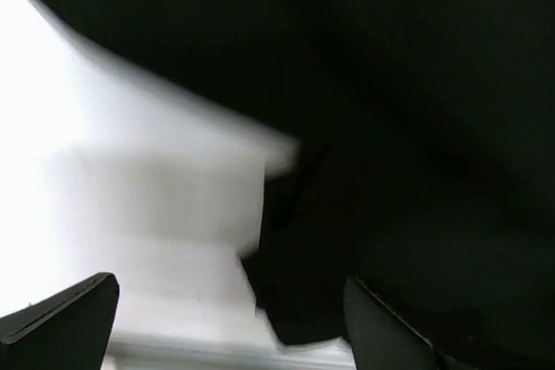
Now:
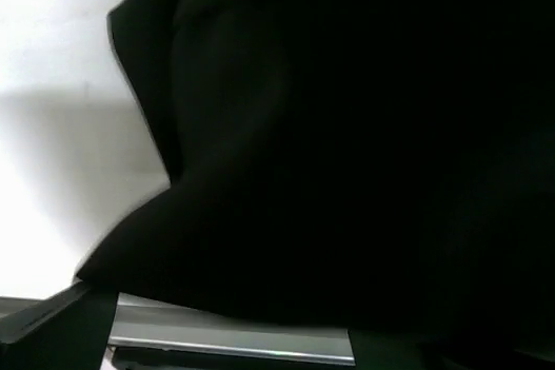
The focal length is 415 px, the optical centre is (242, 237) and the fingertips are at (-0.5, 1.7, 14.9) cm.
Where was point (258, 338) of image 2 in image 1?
out of view
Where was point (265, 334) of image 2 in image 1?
[258, 366]
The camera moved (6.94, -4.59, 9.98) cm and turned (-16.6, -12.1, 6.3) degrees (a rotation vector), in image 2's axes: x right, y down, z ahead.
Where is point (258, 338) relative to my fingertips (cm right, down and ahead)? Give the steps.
In image 1: out of view, so can't triangulate
Depth by eye ~ 20.3 cm
Right of the camera = (x - centre x) * depth / focal length = (258 - 242) * 20.3 / 415 = 0.8 cm
Down from the camera = (y - centre y) * depth / focal length = (338 - 237) * 20.3 / 415 = 4.9 cm
From the fingertips = (right, down, depth) - fingertips = (0.8, 4.9, 20.3) - (-0.5, 1.7, 14.9) = (1.3, 3.2, 5.4) cm
If I closed now, would that point be between the fingertips? no
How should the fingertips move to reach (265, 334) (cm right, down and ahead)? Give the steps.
In image 1: (258, 366)
Lens distortion: small
Corrected for the turn = (258, 366) rotated by (16.6, 12.1, -6.3) degrees = (353, 236)
Parallax in y = 236 - 334 = -98 px
Pixels from centre = 236 - 237 = -1 px
Depth = (focal length * move down - pixels from centre * move ahead) / parallax = (415 * (-4.59) - (-1) * 9.98) / (-98) = (-1904.85 - (-9.98)) / (-98) = -1894.87 / (-98) = 19.3 cm
Right of the camera = (x - centre x) * depth / focal length = (265 - 242) * 19.3 / 415 = 1.1 cm
Down from the camera = (y - centre y) * depth / focal length = (334 - 237) * 19.3 / 415 = 4.5 cm
From the fingertips = (right, down, depth) - fingertips = (1.1, 4.5, 19.3) - (-0.5, 1.7, 14.9) = (1.6, 2.8, 4.4) cm
If I closed now, would that point be between the fingertips? no
